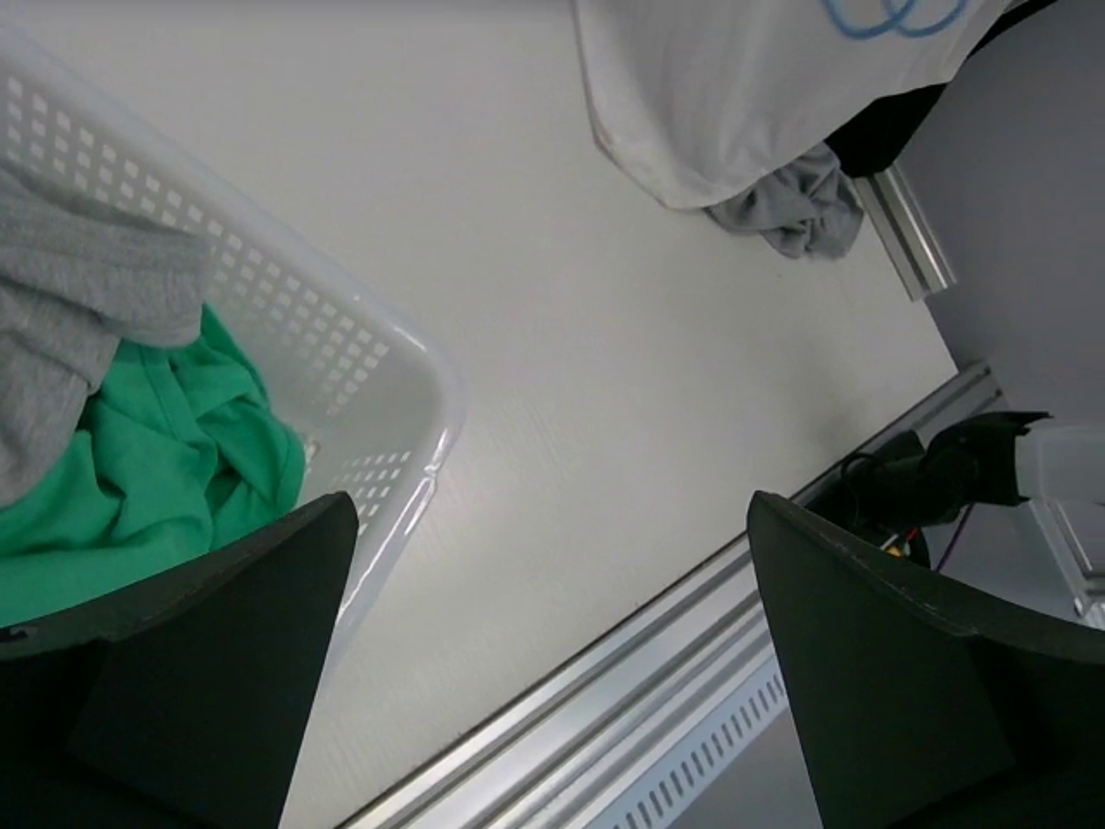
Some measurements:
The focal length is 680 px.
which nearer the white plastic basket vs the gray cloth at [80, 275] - the gray cloth
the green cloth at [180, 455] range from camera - 29.5 centimetres
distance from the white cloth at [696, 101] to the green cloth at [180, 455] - 54.6 centimetres
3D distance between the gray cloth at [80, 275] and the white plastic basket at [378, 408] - 14.6 centimetres
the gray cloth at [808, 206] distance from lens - 66.9 centimetres
